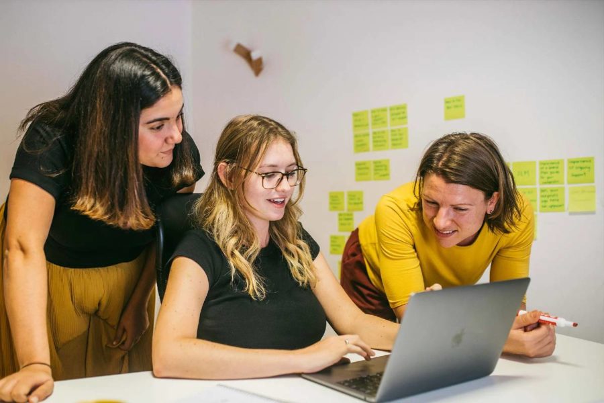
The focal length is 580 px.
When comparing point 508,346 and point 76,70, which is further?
point 76,70

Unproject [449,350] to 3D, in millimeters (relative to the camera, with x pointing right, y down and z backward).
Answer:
(259, 263, -1015)

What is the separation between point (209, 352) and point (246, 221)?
1.34ft

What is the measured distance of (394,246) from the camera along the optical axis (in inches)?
63.9

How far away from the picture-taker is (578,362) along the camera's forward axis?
4.17 feet

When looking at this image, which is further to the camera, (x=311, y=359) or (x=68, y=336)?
(x=68, y=336)

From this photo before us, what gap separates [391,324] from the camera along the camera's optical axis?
139 centimetres

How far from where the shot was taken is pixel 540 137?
7.15 ft

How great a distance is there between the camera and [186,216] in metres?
1.46

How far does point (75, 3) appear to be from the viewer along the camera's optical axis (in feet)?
9.08

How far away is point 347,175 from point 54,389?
76.9 inches

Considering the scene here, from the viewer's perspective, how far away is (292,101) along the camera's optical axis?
3045 millimetres

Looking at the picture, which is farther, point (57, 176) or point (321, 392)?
point (57, 176)

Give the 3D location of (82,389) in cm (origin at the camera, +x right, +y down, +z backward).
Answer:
(-40, 34, -106)

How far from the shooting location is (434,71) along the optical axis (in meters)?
2.46

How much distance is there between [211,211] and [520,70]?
1.43 meters

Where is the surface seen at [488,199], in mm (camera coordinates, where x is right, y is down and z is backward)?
(504, -6, -1561)

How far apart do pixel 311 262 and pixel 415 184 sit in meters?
0.43

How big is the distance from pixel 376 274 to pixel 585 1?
124 centimetres

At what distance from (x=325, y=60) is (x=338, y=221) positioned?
810mm

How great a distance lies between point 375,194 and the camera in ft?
8.88

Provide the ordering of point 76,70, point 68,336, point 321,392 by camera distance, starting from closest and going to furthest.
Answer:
point 321,392
point 68,336
point 76,70

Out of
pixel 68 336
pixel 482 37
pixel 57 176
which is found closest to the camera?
pixel 57 176
